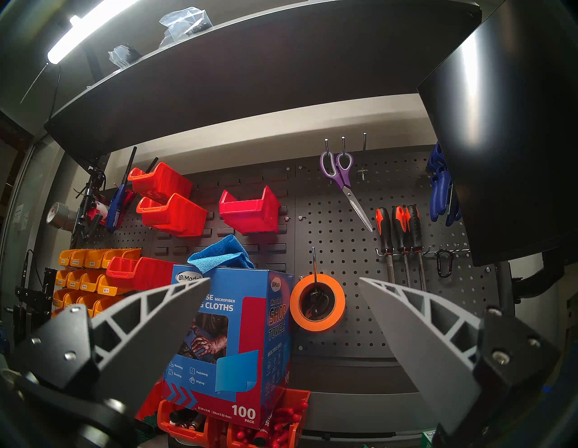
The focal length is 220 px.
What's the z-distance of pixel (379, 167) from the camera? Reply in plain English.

Pixel (379, 167) sits 55.5 cm from the camera.

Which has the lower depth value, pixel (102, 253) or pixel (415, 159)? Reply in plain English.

Of pixel (415, 159) and pixel (102, 253), the one nearer the lens is pixel (415, 159).

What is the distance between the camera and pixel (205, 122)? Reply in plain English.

Seen from the camera, pixel (205, 122) lies at a depth of 72.8 cm.

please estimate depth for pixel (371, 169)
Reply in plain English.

Pixel (371, 169) sits 56.0 cm from the camera.

